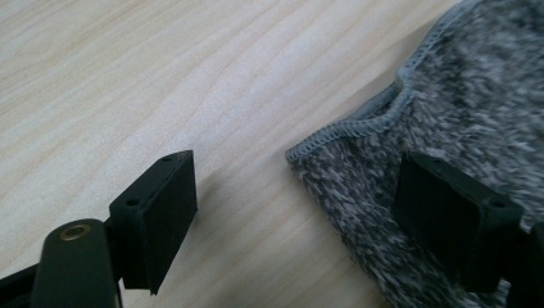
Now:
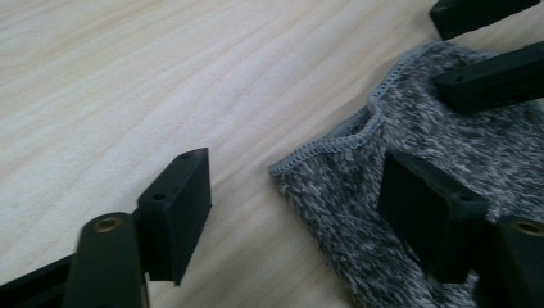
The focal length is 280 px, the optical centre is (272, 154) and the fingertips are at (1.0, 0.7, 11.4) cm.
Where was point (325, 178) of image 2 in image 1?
[346, 164]
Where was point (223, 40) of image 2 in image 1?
[238, 19]
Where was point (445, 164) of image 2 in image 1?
[497, 143]
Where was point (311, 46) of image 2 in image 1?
[333, 17]
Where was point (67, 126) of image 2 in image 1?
[88, 117]
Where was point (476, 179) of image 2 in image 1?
[540, 159]
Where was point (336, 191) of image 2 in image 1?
[360, 179]
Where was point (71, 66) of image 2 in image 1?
[89, 58]
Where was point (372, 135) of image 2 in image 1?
[401, 115]
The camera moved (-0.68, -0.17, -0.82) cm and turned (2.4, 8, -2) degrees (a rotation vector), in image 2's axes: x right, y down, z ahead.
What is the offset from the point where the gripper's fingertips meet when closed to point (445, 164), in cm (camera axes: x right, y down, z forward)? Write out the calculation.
In image 1: (497, 143)
Lens distortion: small
Corrected for the turn = (497, 143) rotated by (-2.4, -8, 2) degrees = (439, 162)
Disparity in x = 439 − 445 = -6 px, too small to triangulate
Depth by eye ≈ 10.8 cm
Right of the camera = (x − centre x) × depth ÷ focal length = (445 − 272) × 10.8 ÷ 280 = 6.7 cm
Down from the camera = (y − centre y) × depth ÷ focal length = (164 − 154) × 10.8 ÷ 280 = 0.4 cm
Offset = (right, down, depth) − fingertips = (6.7, 0.4, 10.8) − (1.0, 0.7, 11.4) = (5.7, -0.3, -0.6) cm
Between the fingers? no
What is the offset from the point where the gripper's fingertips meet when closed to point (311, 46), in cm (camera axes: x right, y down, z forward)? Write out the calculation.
In image 1: (333, 17)
Lens distortion: small, but the shift is too small to rely on once the turn is undone
Depth by eye ≈ 14.4 cm
Right of the camera = (x − centre x) × depth ÷ focal length = (311 − 272) × 14.4 ÷ 280 = 2.0 cm
Down from the camera = (y − centre y) × depth ÷ focal length = (46 − 154) × 14.4 ÷ 280 = -5.6 cm
Offset = (right, down, depth) − fingertips = (2.0, -5.6, 14.4) − (1.0, 0.7, 11.4) = (1.0, -6.3, 3.0) cm
Between the fingers? no
